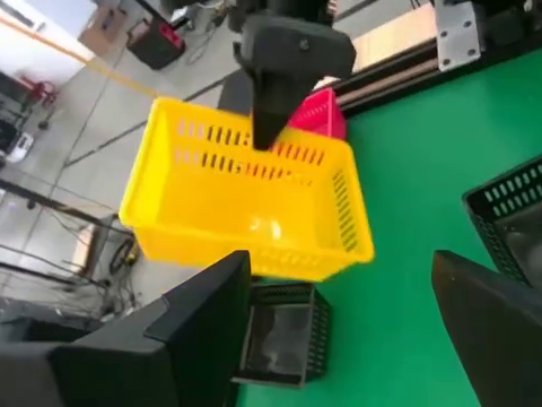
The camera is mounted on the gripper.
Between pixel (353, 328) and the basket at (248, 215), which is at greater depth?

pixel (353, 328)

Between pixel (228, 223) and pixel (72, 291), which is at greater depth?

pixel (72, 291)

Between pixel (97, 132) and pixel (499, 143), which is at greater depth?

pixel (97, 132)

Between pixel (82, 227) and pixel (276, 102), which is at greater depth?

pixel (82, 227)

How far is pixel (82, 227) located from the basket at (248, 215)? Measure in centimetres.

approximately 322.9 cm

